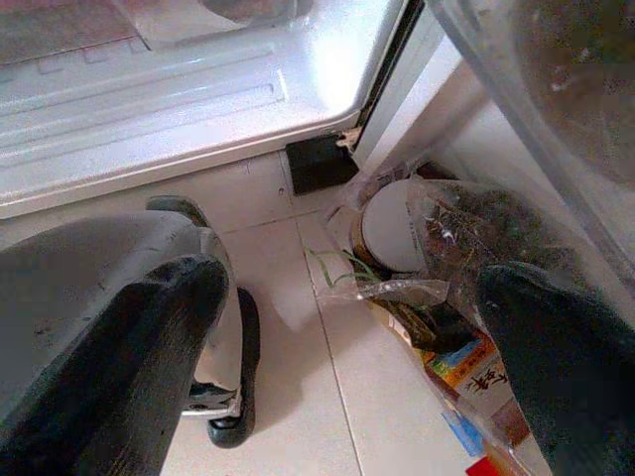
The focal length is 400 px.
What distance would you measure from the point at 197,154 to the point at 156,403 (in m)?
0.42

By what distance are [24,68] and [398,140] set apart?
0.40 m

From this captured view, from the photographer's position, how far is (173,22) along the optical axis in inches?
16.09

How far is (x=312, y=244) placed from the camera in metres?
0.57

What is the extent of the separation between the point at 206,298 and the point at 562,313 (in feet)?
0.24

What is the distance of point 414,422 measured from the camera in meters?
0.54

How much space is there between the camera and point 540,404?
7.9 centimetres

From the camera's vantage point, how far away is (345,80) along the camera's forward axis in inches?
17.07

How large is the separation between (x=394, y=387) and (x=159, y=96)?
469mm

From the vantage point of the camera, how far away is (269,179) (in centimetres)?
55.4

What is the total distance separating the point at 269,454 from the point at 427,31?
528 mm

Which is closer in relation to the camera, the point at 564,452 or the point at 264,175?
the point at 564,452

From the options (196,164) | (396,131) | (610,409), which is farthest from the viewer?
(196,164)

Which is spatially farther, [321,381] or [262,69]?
[321,381]

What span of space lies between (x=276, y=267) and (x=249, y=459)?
26.0cm

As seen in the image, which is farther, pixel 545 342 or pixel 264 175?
pixel 264 175

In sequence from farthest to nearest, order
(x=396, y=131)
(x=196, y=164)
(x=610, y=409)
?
1. (x=196, y=164)
2. (x=396, y=131)
3. (x=610, y=409)

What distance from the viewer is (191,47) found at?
43.9cm

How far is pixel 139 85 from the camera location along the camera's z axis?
17.23 inches

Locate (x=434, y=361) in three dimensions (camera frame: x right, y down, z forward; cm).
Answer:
(10.0, 11.0, 34.2)

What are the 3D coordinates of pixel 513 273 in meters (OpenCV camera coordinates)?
(0.043, 0.009, 0.089)

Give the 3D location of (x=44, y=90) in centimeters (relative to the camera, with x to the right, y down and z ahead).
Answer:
(-29.8, -15.6, 43.4)

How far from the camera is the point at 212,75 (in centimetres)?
44.1
